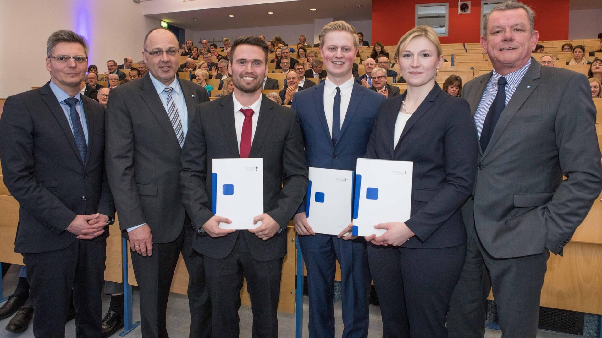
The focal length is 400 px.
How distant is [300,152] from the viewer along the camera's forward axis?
1.87 meters

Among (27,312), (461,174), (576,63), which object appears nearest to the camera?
(461,174)

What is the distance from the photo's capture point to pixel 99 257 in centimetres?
206

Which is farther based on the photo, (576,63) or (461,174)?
(576,63)

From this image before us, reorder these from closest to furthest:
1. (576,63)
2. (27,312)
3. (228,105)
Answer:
(228,105) → (27,312) → (576,63)

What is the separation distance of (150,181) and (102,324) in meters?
1.04

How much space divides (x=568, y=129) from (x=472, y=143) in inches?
13.6

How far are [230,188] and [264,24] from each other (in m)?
16.1

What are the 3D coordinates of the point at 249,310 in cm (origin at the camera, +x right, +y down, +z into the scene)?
(-37, 102, 290)

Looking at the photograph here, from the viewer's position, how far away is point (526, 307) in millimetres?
1581

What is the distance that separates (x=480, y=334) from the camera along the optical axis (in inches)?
72.1

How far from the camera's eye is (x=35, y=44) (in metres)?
10.5

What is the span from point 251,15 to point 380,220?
14825mm

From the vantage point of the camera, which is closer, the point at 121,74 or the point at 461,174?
the point at 461,174

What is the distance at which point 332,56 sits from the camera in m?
1.91

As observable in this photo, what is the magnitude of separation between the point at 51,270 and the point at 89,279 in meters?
0.19

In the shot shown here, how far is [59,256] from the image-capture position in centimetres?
191

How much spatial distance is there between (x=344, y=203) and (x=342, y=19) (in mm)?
14652

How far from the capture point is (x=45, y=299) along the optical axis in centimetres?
192

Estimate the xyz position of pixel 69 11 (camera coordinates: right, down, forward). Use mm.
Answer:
(-6699, -4556, 11641)

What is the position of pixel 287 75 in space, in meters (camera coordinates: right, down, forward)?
(-0.22, -1.48, 6.35)

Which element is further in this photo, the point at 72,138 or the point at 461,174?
the point at 72,138

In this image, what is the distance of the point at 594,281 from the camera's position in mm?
2229
